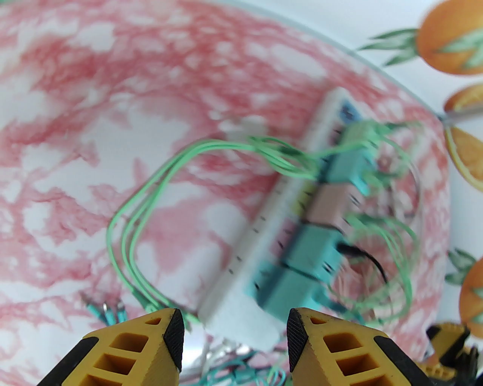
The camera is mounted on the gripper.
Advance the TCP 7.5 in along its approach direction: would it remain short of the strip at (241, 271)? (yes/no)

No.

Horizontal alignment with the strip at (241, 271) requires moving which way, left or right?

Right.

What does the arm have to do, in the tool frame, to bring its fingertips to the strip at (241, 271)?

0.6 in to the right, then 2.6 in down, then 3.5 in forward.

